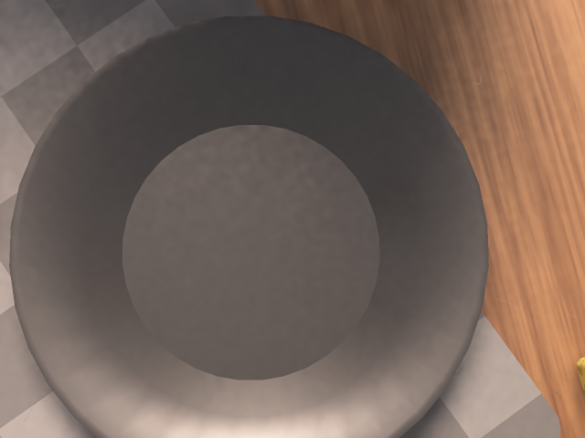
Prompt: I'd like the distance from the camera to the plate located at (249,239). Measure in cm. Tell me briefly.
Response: 34.4 centimeters or so.

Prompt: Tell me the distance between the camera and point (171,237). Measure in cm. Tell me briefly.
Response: 34.3 centimeters.

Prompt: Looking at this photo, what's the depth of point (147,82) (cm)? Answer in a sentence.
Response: The camera is 33.9 centimeters from point (147,82).

